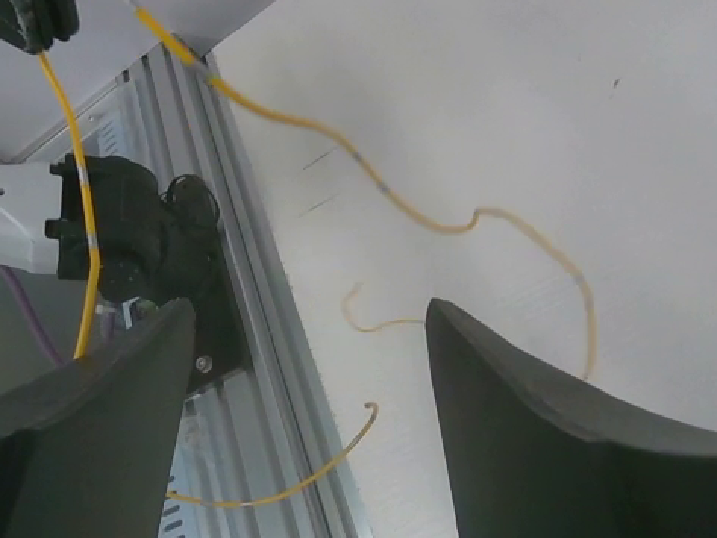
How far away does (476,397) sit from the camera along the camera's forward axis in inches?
4.39

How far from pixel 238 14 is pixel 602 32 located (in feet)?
1.29

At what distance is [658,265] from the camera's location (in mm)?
360

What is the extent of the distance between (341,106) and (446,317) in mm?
404

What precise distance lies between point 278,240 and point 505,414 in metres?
0.41

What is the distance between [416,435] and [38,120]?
1.883 ft

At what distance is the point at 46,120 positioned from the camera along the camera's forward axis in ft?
2.19

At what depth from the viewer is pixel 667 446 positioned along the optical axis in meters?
0.07

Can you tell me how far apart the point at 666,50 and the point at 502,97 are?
107 mm

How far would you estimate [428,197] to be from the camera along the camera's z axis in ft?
1.45

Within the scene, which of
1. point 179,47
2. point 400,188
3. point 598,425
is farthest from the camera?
point 179,47

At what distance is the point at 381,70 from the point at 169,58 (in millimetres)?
284

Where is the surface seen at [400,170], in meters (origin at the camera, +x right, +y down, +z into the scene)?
(0.032, -0.076, 0.461)

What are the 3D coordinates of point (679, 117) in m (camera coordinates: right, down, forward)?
(0.202, -0.096, 0.385)

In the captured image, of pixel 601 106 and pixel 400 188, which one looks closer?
pixel 601 106

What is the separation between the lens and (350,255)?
45.4 centimetres

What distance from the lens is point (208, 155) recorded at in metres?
0.56

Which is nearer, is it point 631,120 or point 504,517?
point 504,517

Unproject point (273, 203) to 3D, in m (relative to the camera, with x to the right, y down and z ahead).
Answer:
(-0.074, -0.056, 0.507)

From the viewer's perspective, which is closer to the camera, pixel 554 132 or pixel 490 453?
pixel 490 453

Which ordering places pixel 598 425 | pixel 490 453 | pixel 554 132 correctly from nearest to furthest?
pixel 598 425 → pixel 490 453 → pixel 554 132

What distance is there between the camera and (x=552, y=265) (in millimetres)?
386

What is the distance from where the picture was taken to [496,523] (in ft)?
0.33
